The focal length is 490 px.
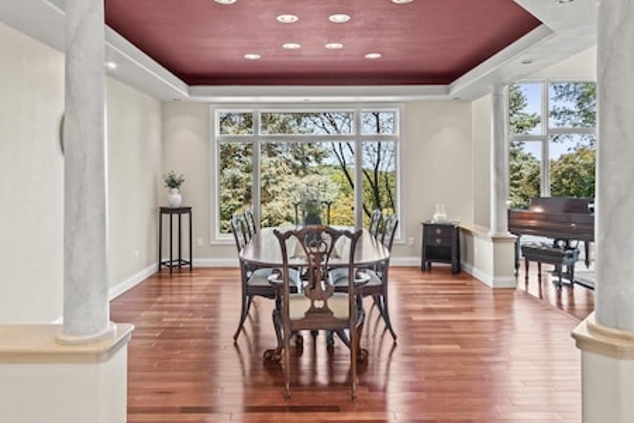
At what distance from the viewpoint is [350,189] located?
772 cm

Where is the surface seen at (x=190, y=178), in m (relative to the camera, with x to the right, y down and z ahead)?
(-1.94, -0.52, 7.52)

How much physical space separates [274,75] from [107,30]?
2634mm

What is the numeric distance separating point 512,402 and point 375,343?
1.28m

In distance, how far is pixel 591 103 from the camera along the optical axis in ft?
27.8

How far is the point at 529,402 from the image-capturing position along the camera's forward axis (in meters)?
3.15

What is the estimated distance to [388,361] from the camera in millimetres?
3802

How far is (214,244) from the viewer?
7.59 meters

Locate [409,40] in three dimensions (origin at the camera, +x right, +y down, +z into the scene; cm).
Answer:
(95, -177, 498)

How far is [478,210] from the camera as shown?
875 centimetres

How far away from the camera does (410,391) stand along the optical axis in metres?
3.30

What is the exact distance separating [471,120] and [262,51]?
3.65 meters

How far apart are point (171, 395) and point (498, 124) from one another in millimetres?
5132

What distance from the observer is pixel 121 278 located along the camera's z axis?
602 cm

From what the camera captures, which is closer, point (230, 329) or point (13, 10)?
point (13, 10)

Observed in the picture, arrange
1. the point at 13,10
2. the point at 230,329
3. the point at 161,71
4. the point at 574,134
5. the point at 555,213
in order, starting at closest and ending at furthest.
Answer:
the point at 13,10 < the point at 230,329 < the point at 161,71 < the point at 555,213 < the point at 574,134

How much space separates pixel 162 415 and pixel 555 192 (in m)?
7.70

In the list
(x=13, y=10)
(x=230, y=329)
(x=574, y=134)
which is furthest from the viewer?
(x=574, y=134)

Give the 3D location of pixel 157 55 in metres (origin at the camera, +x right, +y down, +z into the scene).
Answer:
(-1.83, -1.79, 5.51)

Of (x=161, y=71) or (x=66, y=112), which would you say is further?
(x=161, y=71)

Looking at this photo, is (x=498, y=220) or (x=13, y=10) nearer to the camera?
(x=13, y=10)

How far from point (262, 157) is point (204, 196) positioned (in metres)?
1.08

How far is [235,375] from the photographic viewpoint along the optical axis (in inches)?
140
